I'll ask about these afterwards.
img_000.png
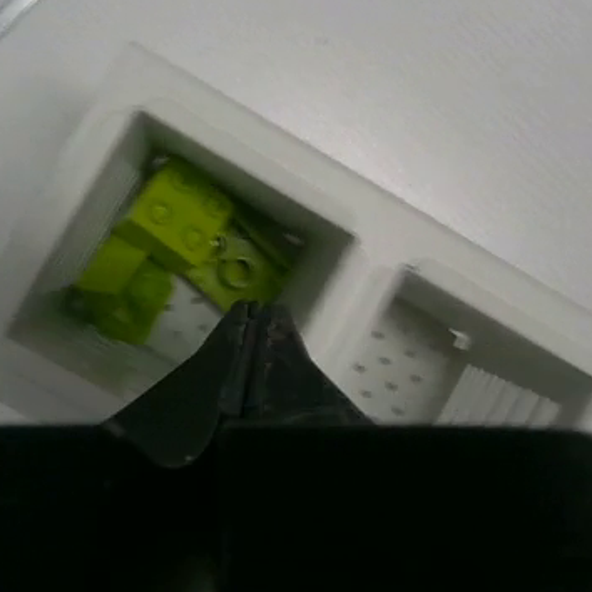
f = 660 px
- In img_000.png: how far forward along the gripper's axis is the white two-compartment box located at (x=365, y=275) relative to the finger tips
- 3.3 cm
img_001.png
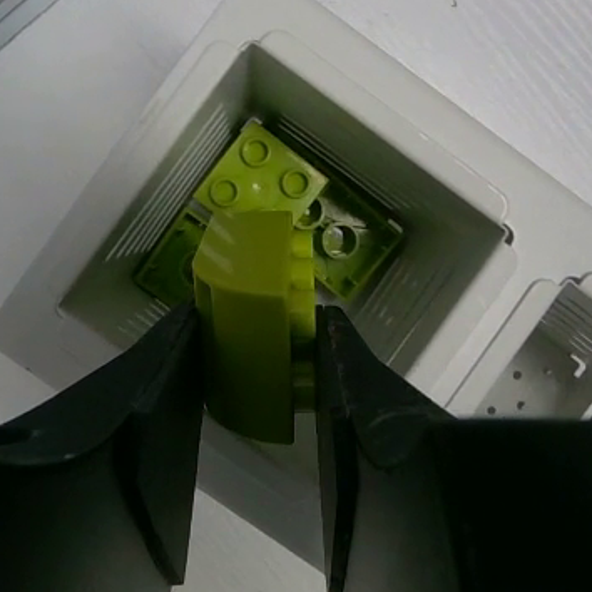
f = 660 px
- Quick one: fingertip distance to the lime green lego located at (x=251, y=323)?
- 2.5 cm
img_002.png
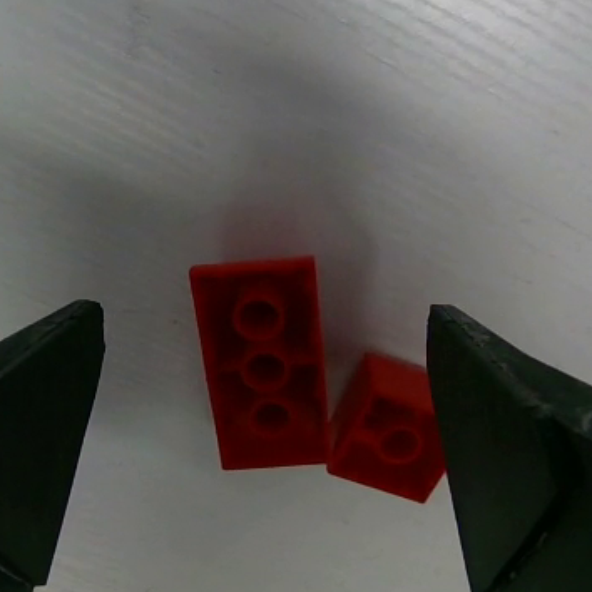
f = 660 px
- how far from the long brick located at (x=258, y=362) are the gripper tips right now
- 3.3 cm
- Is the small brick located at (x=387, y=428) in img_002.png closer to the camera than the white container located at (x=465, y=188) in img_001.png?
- no
